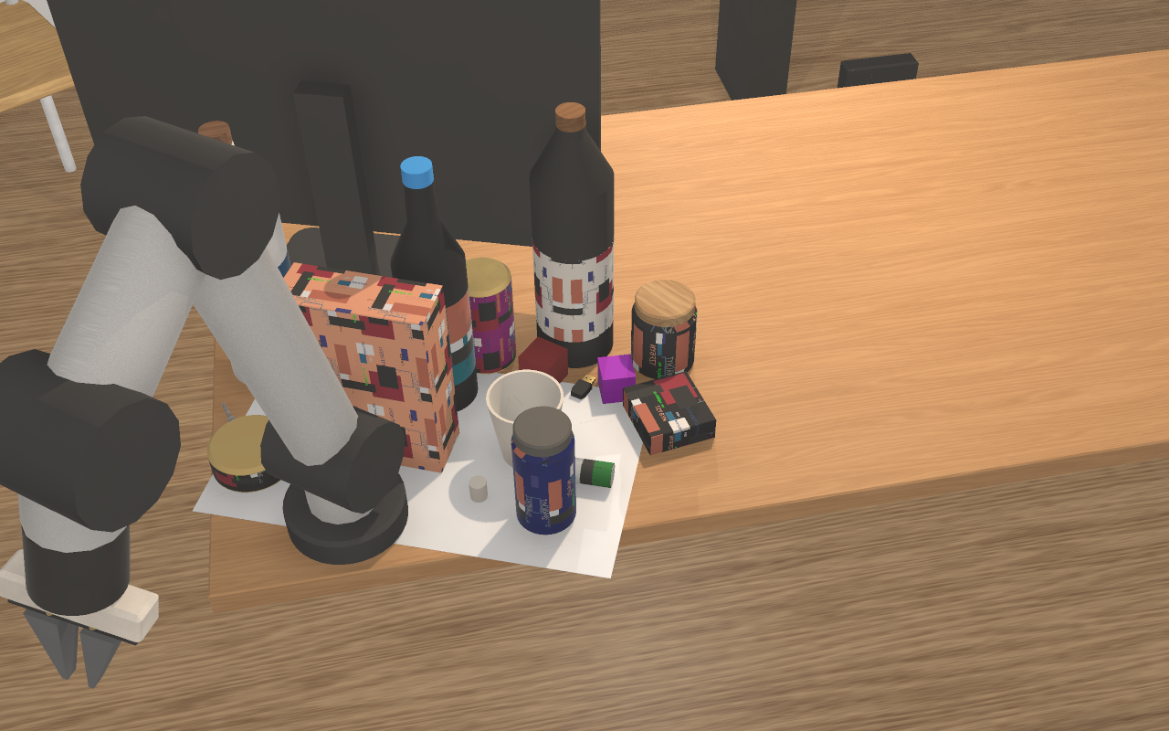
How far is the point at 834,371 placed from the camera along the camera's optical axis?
142.1 cm

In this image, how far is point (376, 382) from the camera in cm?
124.2

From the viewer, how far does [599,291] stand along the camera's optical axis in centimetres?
136.3

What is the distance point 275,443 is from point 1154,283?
1.055m

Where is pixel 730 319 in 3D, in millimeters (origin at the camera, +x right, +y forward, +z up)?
(172, 1487, 54)

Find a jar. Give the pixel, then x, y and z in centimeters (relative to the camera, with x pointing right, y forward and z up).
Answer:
[663, 329], at (8.5, 135.7, 3.9)

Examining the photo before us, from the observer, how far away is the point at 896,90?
1.851 m

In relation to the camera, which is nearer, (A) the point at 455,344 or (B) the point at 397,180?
(A) the point at 455,344

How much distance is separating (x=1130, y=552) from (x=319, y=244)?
157.6 cm

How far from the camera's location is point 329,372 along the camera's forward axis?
3.583ft

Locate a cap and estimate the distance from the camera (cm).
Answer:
[478, 489], 127.2 cm

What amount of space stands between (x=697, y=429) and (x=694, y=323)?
122 mm

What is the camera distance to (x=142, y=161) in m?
0.860

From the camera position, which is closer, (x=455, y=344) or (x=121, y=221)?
(x=121, y=221)

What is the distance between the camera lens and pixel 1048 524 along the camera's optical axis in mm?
2333

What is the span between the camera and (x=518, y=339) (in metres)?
1.465

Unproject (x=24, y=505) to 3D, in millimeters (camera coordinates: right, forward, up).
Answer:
(-371, 833, -93)

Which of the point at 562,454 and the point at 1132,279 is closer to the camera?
the point at 562,454

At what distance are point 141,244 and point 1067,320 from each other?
1.072 metres
